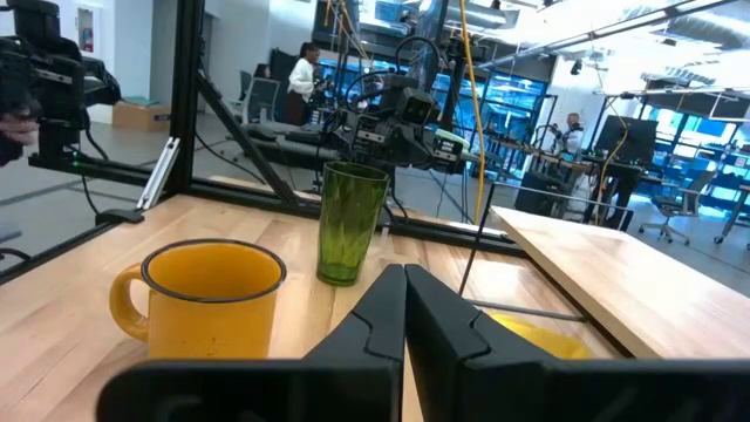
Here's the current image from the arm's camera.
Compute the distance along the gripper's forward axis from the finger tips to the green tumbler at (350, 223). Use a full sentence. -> The approach depth from the fingertips to the green tumbler at (350, 223) is about 36.7 cm.
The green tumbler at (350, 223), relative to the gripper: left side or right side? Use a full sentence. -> Compared with the jaws, the green tumbler at (350, 223) is off to the left.
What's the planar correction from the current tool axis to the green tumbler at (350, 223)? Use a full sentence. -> The in-plane displacement from the gripper axis to the green tumbler at (350, 223) amounts to 3.9 cm to the left and 13.0 cm down.
